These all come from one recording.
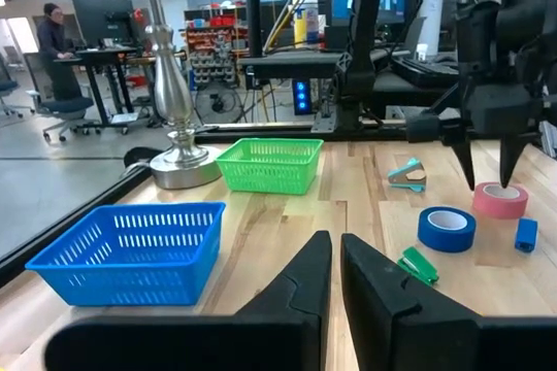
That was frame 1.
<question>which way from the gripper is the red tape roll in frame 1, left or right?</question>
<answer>Right</answer>
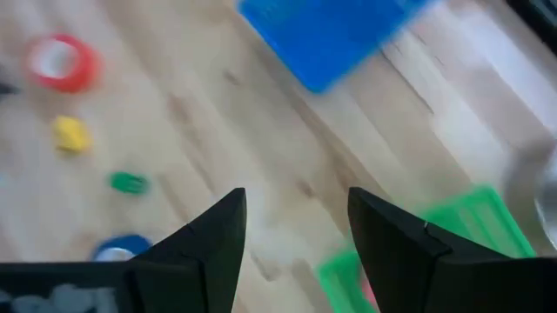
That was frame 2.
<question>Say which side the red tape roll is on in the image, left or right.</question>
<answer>Left</answer>
